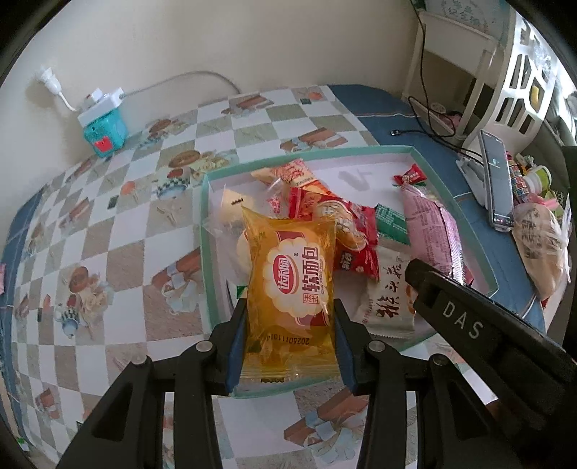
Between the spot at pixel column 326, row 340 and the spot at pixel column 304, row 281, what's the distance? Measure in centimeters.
Around 3.1 centimeters.
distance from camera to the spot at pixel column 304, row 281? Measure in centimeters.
Around 10.7 centimeters.
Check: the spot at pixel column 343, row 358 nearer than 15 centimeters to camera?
Yes.
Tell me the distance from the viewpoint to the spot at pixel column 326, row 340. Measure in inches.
Around 4.0 inches.
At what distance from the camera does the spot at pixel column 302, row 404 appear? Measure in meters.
Around 0.153 meters.
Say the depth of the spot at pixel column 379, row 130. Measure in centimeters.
Around 32.8 centimeters.
